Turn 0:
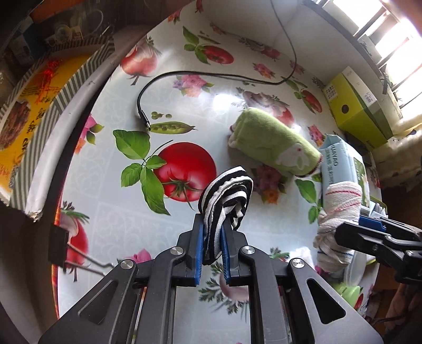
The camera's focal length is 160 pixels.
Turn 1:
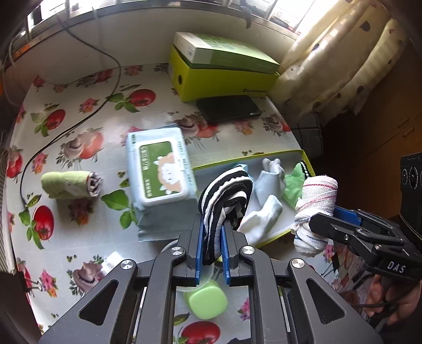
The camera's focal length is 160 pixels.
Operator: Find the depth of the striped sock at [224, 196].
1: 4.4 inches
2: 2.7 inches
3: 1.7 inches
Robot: 1
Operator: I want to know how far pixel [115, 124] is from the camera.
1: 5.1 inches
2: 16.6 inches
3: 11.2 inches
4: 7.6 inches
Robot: 3
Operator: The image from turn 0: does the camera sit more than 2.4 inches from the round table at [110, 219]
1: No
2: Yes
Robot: 2
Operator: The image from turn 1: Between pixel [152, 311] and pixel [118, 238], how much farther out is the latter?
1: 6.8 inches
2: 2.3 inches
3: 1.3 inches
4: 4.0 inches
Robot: 1
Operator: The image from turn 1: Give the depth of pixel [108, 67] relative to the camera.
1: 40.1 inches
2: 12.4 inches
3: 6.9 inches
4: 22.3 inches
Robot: 2
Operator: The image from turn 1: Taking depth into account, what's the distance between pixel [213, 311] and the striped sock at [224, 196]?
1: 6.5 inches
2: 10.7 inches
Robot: 1
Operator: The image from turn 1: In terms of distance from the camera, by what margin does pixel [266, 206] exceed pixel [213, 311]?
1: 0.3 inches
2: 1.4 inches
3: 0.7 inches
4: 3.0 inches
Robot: 4
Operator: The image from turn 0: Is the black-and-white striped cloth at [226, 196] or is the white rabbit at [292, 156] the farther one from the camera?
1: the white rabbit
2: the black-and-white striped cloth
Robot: 1
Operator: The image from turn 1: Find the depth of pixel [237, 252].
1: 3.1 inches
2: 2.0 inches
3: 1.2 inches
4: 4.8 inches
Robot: 1
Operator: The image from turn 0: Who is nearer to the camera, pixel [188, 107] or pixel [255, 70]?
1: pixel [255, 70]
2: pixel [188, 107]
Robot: 2
